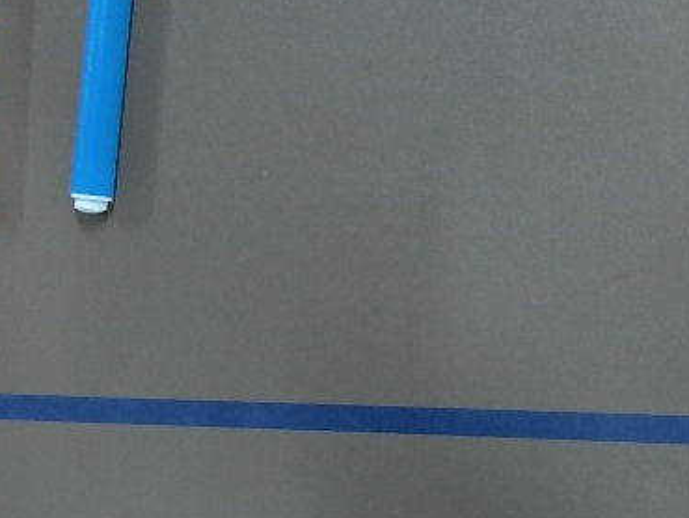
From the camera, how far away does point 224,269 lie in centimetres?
31.2

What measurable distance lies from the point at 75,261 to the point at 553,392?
0.18 meters

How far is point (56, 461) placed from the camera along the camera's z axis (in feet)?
1.05

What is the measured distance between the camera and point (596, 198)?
0.979 ft

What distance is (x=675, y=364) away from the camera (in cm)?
29.7

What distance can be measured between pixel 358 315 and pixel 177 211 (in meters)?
0.08

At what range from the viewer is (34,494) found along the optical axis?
32.2cm

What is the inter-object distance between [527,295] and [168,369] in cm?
13.3

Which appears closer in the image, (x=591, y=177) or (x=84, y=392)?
(x=591, y=177)

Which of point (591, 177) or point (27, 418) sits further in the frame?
point (27, 418)

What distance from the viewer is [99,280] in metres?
0.32

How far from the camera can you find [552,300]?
0.987 ft

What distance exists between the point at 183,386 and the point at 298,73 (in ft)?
0.40

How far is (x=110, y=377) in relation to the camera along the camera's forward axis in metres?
0.32

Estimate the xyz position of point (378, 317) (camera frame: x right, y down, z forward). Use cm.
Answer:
(1.2, 2.1, 30.7)

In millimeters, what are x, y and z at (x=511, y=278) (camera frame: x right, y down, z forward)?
(58, 7, 302)

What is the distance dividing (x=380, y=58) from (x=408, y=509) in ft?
0.53

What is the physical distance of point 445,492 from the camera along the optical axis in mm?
306

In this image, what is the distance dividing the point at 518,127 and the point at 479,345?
0.08 meters

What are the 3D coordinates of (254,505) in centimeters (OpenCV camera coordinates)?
(-3.3, 9.1, 31.3)
